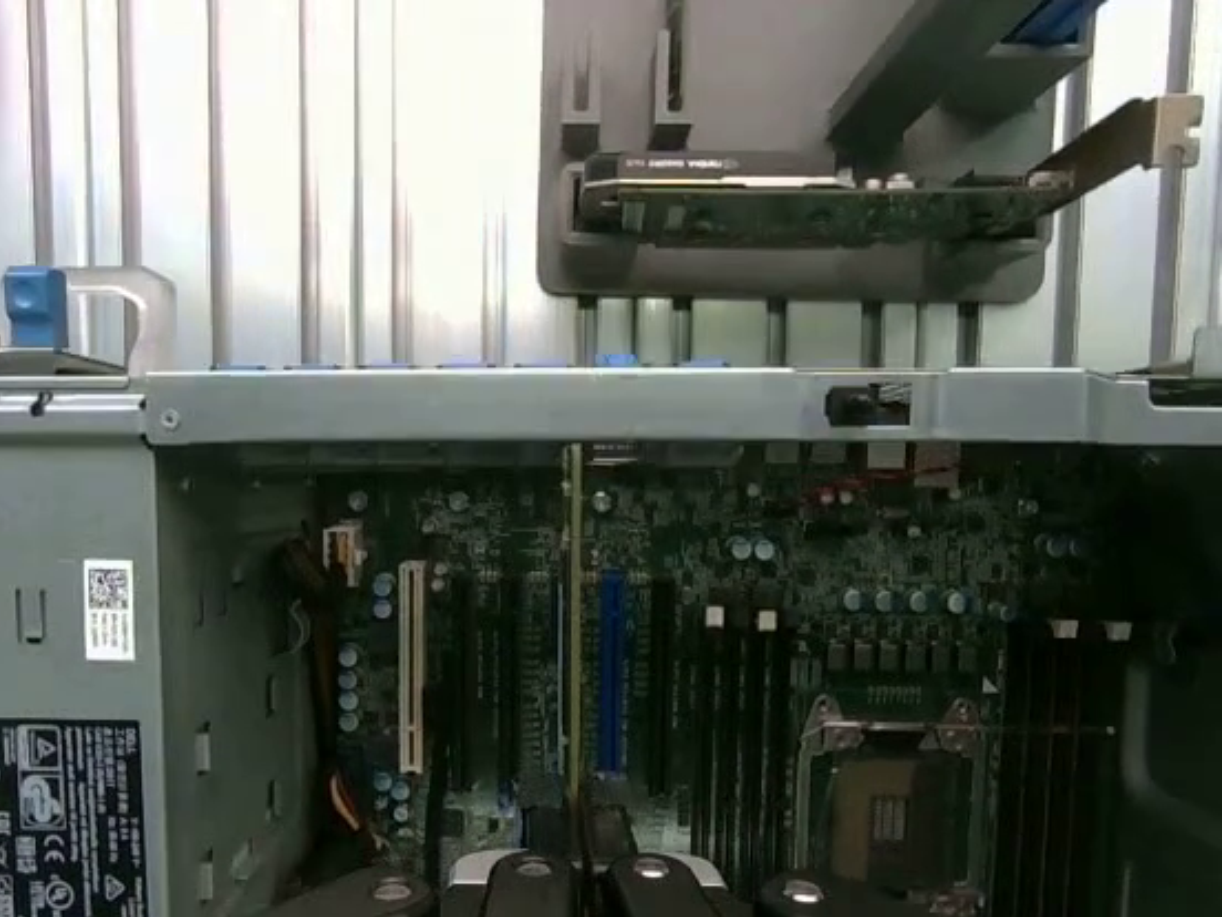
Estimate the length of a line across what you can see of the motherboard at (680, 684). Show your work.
Physical size ≈ 31.3 cm
Edges: (336, 671), (1102, 702)
Size in pixels = √((1102 − 336)² + (702 − 671)²) = 767 px
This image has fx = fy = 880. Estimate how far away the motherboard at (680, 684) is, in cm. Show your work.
Distance from the camera = focal length × physical size / size in pixels = 880 × 31.3 / 767 = 35.9 cm
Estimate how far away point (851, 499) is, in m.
0.34
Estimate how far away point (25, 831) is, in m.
0.23
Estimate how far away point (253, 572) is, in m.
0.29
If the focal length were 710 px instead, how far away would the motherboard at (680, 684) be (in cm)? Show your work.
Distance from the camera = focal length × physical size / size in pixels = 710 × 31.3 / 767 = 29.0 cm
